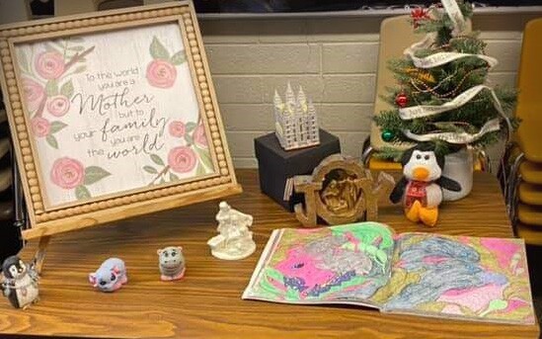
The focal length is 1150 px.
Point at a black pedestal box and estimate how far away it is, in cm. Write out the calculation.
Pixel: (288, 164)
Edge pixels: (260, 180), (338, 138)
Span in pixels = √((338 - 260)² + (180 - 138)²) = 89 px
Real span ≈ 17.8 cm
Distance = focal length × real span / span in pixels = 1150 × 17.8 / 89 = 230.0 cm
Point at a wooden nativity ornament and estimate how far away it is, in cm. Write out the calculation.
Pixel: (340, 192)
Edge pixels: (294, 207), (394, 184)
Span in pixels = √((394 - 294)² + (207 - 184)²) = 103 px
Real span ≈ 19.9 cm
Distance = focal length × real span / span in pixels = 1150 × 19.9 / 103 = 222.2 cm
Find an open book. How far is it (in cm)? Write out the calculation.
Pixel: (397, 272)
Edge pixels: (259, 262), (529, 286)
Span in pixels = √((529 - 259)² + (286 - 262)²) = 271 px
Real span ≈ 48.9 cm
Distance = focal length × real span / span in pixels = 1150 × 48.9 / 271 = 207.5 cm
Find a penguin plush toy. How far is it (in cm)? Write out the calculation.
Pixel: (422, 184)
Edge pixels: (421, 220), (424, 143)
Span in pixels = √((424 - 421)² + (220 - 143)²) = 77 px
Real span ≈ 15.0 cm
Distance = focal length × real span / span in pixels = 1150 × 15.0 / 77 = 224.0 cm
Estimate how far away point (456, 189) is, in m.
2.32
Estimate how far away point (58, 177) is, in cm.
217.9
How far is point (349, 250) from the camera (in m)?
2.15
